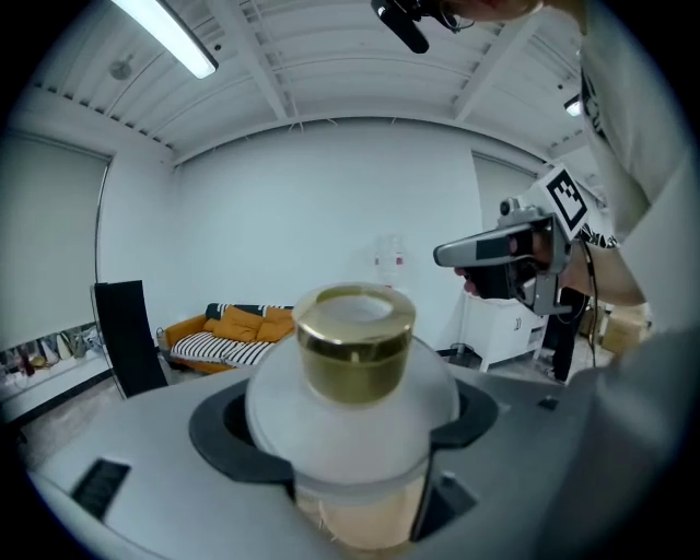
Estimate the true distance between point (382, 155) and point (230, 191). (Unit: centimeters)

Around 186 cm

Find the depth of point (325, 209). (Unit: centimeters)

Around 163 cm

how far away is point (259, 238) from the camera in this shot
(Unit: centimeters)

Around 169 cm

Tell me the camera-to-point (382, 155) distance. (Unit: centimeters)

Around 154 cm

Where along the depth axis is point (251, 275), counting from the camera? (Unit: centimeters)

Around 174 cm

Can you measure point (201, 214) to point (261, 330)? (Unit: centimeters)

Around 178 cm

